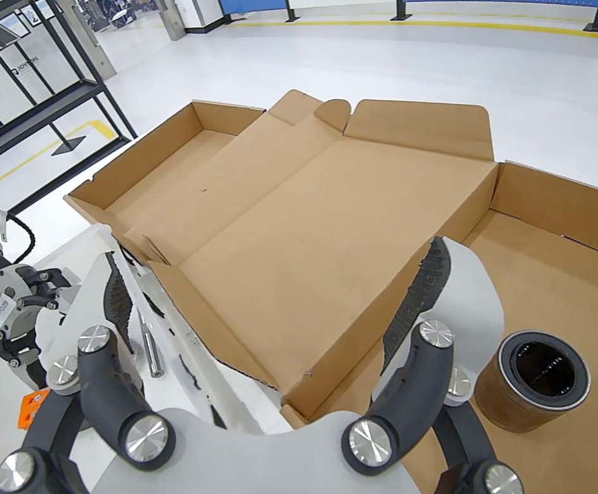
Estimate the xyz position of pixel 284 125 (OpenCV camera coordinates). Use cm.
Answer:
(-3.0, -19.6, 49.7)

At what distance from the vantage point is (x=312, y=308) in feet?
0.88

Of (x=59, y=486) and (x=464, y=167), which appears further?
(x=464, y=167)

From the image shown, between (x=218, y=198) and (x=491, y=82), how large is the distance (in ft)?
6.35

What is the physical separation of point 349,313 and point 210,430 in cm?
20.3

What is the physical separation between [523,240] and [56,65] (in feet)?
15.87

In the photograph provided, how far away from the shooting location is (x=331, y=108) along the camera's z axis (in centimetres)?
45.8

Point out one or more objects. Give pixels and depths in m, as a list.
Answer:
- dark cylindrical bearing (539, 379): 0.219 m

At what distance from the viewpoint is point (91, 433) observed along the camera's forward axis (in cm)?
29.0

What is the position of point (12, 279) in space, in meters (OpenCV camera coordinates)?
(-0.283, 0.034, 0.273)

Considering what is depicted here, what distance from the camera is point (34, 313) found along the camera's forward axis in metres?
0.29

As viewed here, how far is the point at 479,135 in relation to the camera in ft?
1.08

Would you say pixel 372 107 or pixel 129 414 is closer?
pixel 129 414

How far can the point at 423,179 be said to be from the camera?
342 mm

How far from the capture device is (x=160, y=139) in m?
0.58

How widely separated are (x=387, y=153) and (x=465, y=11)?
2.78 metres

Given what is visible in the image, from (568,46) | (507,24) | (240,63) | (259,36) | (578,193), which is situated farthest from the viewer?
(259,36)

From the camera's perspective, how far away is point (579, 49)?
66.72 inches
